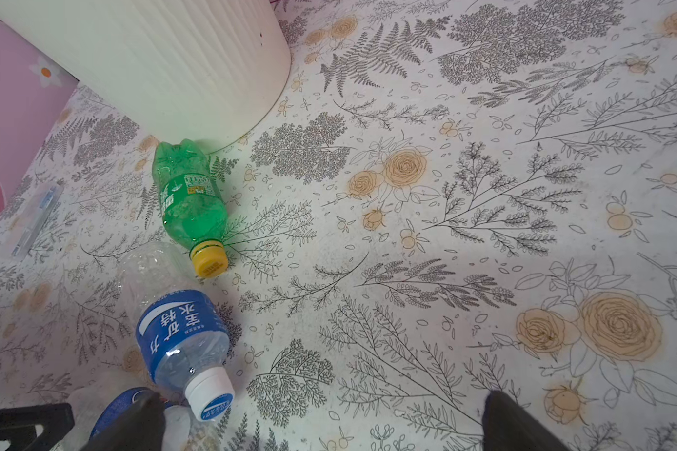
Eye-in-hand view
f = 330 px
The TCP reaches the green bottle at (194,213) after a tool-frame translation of 4.7 inches left, 1.7 inches down and 8.8 inches forward.
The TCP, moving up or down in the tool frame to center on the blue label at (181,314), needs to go 3.4 inches down.
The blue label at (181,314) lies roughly 7.7 inches from the fingertips.
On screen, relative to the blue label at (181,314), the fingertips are lower.
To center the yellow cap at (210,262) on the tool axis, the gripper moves 3.9 inches left and 2.9 inches down.
